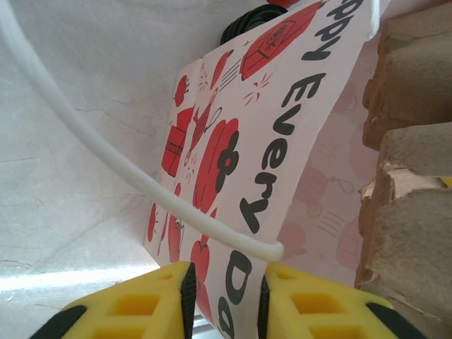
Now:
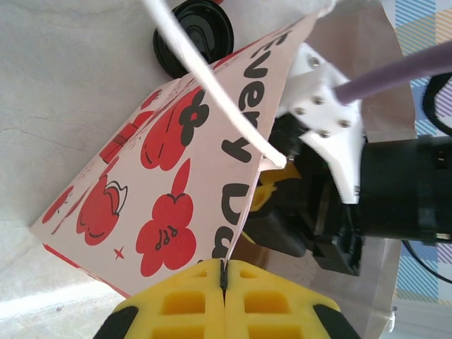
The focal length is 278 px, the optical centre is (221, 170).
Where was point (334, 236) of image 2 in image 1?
moved
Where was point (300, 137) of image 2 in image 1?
moved
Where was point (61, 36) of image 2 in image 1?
[147, 28]
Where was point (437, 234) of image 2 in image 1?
moved
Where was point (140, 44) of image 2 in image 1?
[214, 41]
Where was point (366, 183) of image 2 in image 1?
moved
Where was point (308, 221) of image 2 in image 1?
moved
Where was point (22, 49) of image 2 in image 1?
[114, 37]
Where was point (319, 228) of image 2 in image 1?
moved
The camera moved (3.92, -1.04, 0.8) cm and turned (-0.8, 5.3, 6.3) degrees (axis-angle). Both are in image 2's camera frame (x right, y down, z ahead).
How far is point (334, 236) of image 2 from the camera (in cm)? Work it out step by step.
Match in image 1: it moved, so can't triangulate
Estimated depth ≈ 13.8 cm
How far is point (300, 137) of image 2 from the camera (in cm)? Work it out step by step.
Match in image 1: it moved, so can't triangulate
Estimated depth ≈ 12.5 cm
